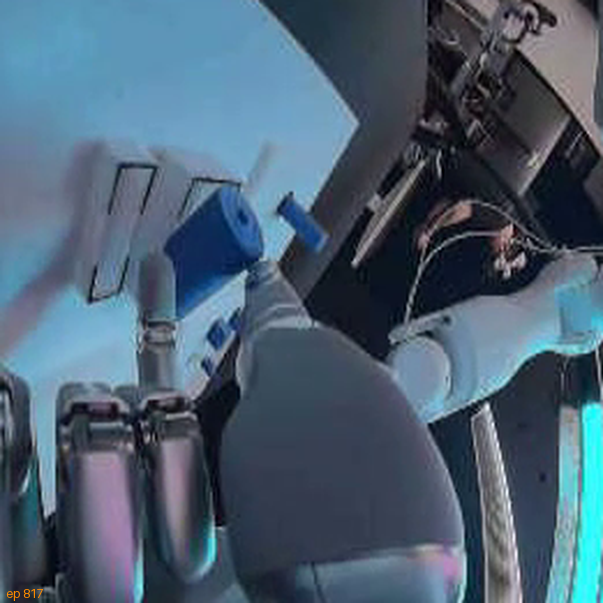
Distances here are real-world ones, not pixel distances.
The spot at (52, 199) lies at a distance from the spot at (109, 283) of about 4 centimeters.
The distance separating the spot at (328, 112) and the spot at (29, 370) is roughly 25 centimeters.
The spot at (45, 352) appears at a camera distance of 11 centimeters.
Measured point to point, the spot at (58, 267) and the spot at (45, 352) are 4 centimeters apart.
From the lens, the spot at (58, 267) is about 10 centimeters away.
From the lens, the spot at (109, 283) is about 12 centimeters away.
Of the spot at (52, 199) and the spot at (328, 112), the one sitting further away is the spot at (328, 112).
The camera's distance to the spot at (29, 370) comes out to 11 centimeters.
